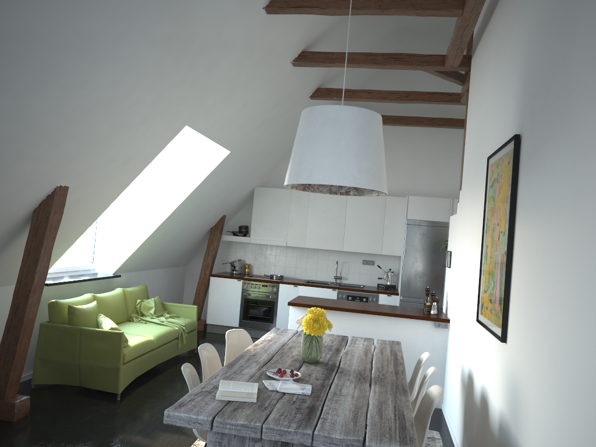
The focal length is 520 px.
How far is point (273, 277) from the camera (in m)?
8.299
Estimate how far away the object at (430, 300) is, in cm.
563.2
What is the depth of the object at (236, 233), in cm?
861.1
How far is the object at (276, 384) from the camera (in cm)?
287.3
